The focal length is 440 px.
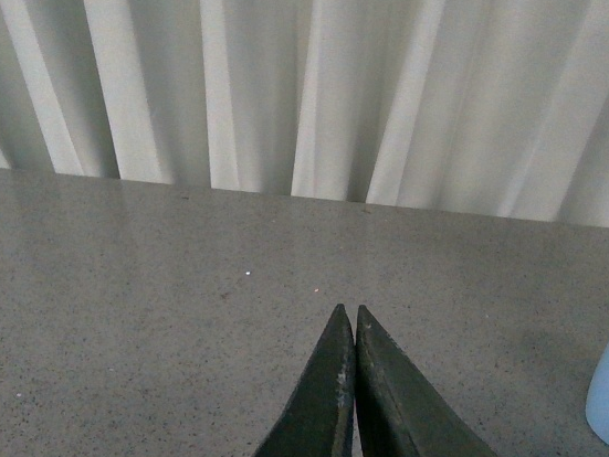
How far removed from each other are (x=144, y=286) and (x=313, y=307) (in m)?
0.194

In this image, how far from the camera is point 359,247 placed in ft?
1.908

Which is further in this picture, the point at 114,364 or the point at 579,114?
the point at 579,114

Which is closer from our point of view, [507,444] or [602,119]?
[507,444]

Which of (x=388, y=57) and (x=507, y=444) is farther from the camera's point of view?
(x=388, y=57)

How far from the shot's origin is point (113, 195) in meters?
0.678

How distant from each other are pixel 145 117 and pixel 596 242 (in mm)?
665

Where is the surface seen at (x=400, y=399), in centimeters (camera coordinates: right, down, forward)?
(1.5, 2.7, 6.9)

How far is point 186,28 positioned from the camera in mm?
581

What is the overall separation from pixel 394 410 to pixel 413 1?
549mm

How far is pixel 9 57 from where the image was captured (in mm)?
641

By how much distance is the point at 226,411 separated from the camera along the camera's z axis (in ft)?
1.210

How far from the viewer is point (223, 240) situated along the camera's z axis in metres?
0.586

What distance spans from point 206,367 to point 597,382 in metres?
0.334

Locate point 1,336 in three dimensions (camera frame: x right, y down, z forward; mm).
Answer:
(-298, 106, 430)

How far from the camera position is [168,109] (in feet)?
2.123

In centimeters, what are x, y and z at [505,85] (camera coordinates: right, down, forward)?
(25.7, -18.3, 56.0)

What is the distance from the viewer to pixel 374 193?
26.28 inches

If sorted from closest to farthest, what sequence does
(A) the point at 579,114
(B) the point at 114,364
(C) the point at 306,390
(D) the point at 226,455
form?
(C) the point at 306,390, (D) the point at 226,455, (B) the point at 114,364, (A) the point at 579,114

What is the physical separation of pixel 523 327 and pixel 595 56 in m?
0.331

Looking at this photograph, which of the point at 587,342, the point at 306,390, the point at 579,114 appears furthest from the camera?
the point at 579,114

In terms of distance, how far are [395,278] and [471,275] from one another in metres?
0.096

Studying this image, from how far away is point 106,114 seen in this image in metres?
0.693
